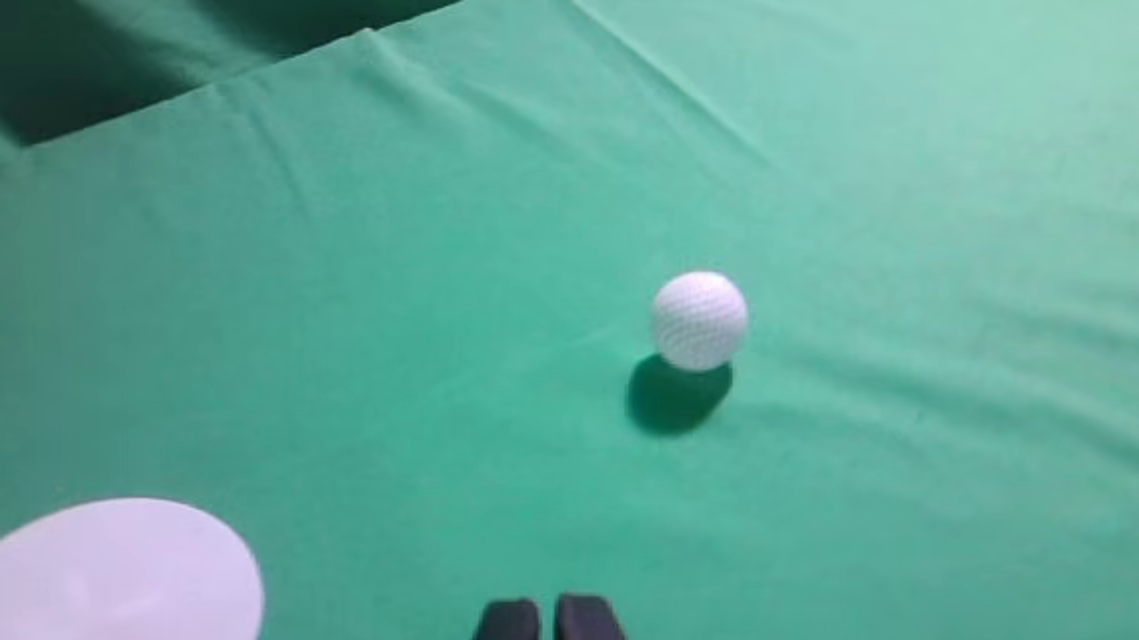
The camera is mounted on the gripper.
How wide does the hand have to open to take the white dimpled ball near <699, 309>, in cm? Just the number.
3.7

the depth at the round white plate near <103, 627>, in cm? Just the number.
35.2

